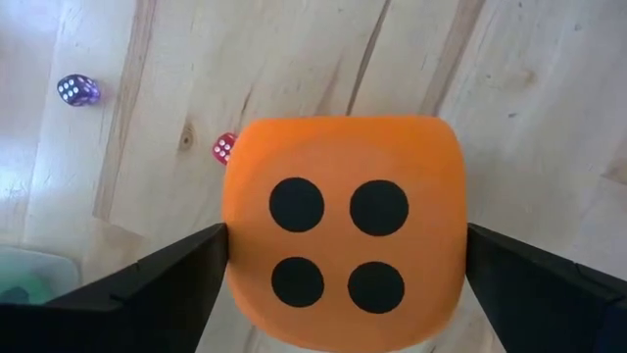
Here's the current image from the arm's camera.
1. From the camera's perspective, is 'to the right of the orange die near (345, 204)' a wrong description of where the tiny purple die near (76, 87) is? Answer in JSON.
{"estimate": "yes"}
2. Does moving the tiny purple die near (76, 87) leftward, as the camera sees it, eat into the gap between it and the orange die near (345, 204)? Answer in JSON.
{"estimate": "no"}
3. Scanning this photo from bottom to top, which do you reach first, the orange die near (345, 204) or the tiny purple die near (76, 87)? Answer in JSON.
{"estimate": "the orange die"}
